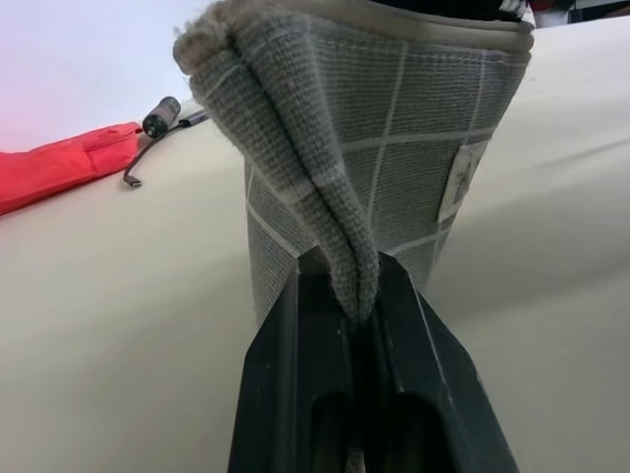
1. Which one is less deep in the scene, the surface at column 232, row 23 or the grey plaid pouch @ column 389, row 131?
The surface at column 232, row 23, it seems.
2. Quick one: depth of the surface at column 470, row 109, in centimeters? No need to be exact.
The surface at column 470, row 109 sits about 13 cm away.
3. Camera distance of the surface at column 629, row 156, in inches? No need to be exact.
Maybe 9 in.
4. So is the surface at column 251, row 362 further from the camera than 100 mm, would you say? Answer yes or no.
no
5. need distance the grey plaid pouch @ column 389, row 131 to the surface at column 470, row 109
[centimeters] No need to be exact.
It's about 4 cm.
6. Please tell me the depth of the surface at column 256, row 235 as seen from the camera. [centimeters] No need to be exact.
About 12 cm from the camera.
